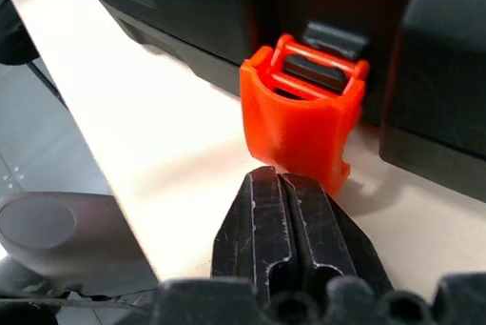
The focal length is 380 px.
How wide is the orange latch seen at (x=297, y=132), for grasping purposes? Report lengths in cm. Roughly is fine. Somewhere near 3 centimetres.
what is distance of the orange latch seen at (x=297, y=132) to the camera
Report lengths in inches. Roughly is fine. It's about 4 inches away.
